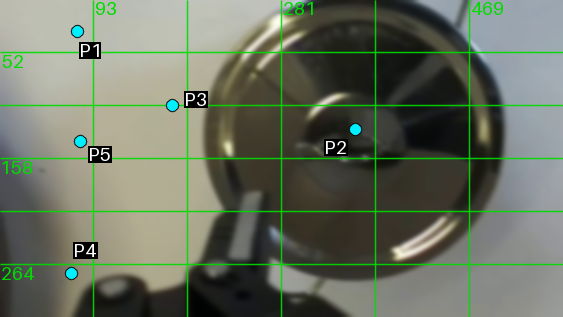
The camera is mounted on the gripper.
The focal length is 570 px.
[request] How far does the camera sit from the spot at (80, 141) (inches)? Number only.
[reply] 10.7
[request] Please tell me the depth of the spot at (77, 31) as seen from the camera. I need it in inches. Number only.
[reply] 10.1
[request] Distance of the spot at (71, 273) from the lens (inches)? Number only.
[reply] 11.6
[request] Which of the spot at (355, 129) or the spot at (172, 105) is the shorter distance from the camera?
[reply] spot at (355, 129)
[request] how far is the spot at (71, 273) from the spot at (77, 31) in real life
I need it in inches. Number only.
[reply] 4.8
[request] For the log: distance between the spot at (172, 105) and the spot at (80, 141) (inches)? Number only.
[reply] 1.9
